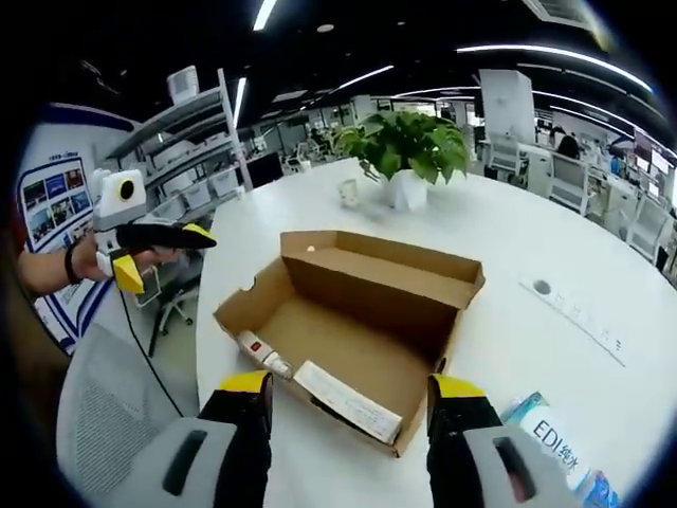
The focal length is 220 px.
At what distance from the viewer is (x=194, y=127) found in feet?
6.68

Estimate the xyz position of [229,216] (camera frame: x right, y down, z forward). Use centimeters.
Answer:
(-62.0, -29.2, 100.3)

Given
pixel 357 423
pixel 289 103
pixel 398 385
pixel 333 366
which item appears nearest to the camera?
pixel 357 423

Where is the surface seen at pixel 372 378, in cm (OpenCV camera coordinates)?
(2.8, 13.0, 25.5)

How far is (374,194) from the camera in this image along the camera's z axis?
2.633ft

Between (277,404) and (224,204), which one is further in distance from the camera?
(224,204)

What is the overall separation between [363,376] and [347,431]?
0.07 meters

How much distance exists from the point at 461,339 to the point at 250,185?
211.9 cm

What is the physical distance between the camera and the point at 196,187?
1.66 metres

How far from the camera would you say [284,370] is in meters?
0.26

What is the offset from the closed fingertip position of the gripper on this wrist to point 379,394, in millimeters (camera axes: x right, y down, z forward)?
(23, 87, 108)

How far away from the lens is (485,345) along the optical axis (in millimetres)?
256

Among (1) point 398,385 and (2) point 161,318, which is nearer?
(1) point 398,385

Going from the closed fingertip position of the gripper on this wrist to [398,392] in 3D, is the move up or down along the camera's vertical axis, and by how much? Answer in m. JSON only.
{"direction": "down", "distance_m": 0.085}

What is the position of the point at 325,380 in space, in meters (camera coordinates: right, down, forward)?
(-0.024, 0.106, 0.203)

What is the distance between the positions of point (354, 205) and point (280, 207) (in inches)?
13.69

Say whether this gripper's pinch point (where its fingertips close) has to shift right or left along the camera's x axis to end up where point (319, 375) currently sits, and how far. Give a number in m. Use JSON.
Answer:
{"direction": "left", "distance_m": 0.041}

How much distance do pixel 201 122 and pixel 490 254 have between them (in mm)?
3443

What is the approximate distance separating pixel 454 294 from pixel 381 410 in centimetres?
16.2

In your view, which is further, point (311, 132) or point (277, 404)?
point (311, 132)

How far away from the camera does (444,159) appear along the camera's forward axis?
496 millimetres

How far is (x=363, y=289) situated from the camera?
11.41 inches

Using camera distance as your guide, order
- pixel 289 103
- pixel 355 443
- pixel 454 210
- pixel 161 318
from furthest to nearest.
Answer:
pixel 289 103, pixel 161 318, pixel 454 210, pixel 355 443

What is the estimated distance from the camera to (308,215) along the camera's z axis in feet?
2.42

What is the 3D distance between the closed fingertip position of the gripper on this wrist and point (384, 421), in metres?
0.08

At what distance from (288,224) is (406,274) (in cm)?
50.4

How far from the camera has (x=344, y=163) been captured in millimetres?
1500
